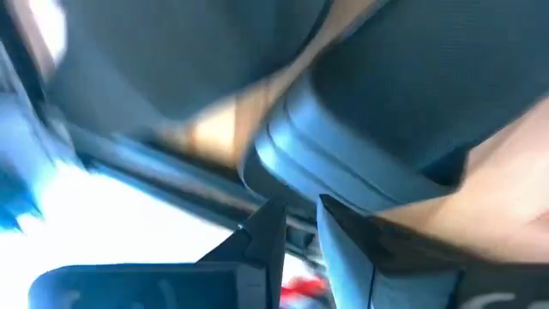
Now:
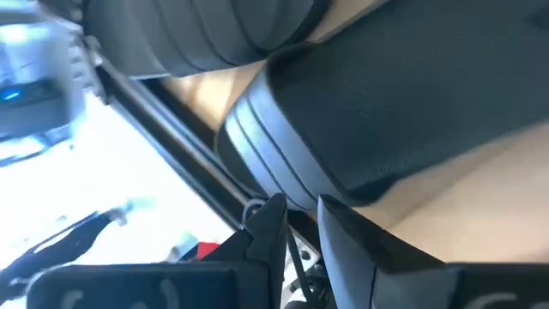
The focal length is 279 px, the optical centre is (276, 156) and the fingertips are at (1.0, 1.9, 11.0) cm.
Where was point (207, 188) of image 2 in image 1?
[236, 221]
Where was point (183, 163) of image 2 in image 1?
[199, 203]
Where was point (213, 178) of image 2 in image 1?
[242, 211]
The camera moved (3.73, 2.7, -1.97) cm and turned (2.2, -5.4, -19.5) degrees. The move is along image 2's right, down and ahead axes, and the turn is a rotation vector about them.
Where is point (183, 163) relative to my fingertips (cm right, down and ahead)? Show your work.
In image 1: (199, 203)
Lens distortion: small
Corrected for the turn = (199, 203) rotated by (-2.2, 5.4, 19.5) degrees = (213, 189)
Disparity in x = 213 - 183 = 30 px
Pixels from centre = 213 - 276 = -63 px
Depth = (focal length * move right - pixels from centre * move ahead) / disparity = (279 * 3.73 - (-63) * (-1.97)) / 30 = (1040.67 - 124.11) / 30 = 916.56 / 30 = 30.6 cm
Right of the camera = (x - centre x) * depth / focal length = (183 - 276) * 30.6 / 279 = -10.2 cm
Down from the camera = (y - centre y) * depth / focal length = (163 - 156) * 30.6 / 279 = 0.8 cm
Offset = (right, down, depth) - fingertips = (-10.2, 0.8, 30.6) - (1.0, 1.9, 11.0) = (-11.2, -1.1, 19.6) cm
If I closed now, would that point be between the fingertips? no
